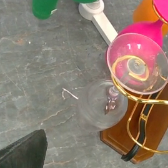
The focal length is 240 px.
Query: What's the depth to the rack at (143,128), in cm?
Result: The rack at (143,128) sits about 45.4 centimeters away.
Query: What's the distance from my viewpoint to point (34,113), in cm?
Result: Depth: 48.8 centimeters.
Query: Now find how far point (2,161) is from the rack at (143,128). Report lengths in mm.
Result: Close to 389 millimeters.
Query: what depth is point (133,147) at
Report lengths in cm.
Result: I'd say 41.8 centimeters.
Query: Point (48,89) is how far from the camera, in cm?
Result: Maybe 51.3 centimeters.
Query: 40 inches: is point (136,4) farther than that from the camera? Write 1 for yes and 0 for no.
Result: 0
